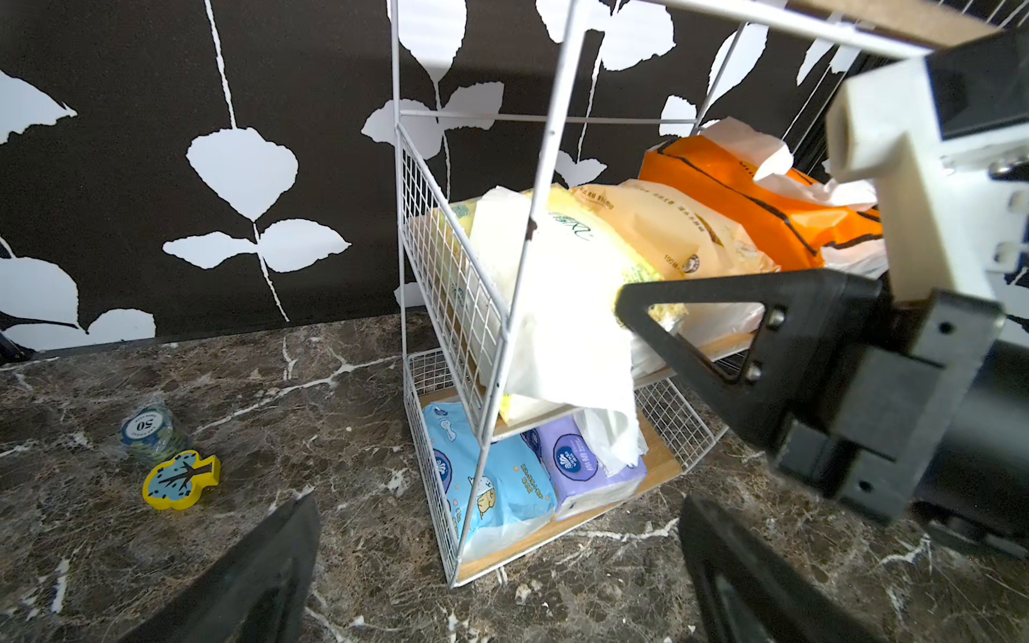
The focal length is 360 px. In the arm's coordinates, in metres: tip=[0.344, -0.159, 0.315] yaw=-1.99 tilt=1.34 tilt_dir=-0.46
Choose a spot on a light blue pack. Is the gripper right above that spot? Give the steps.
Light blue pack: pixel (516, 503)
Where the gripper would land: below the image
Error right in the image ≈ 0.049 m
Error up in the image ≈ 0.108 m
Image right, in the arm's axes = (cos(yaw), sin(yaw)) = (cos(-1.99), sin(-1.99)) = (-0.407, -0.913)
Image up, in the arm's axes = (-sin(yaw), cos(yaw)) = (0.913, -0.407)
Move = error right · image right + error up · image up = 0.049 · (-0.407, -0.913) + 0.108 · (0.913, -0.407) = (0.079, -0.089) m
New position = tip + move = (0.344, -0.159) + (0.079, -0.089) = (0.423, -0.248) m
Distance to move = √(0.079² + (-0.089)²) = 0.119 m
Lined up (within 0.02 m)? 0.119 ≥ 0.02, so no
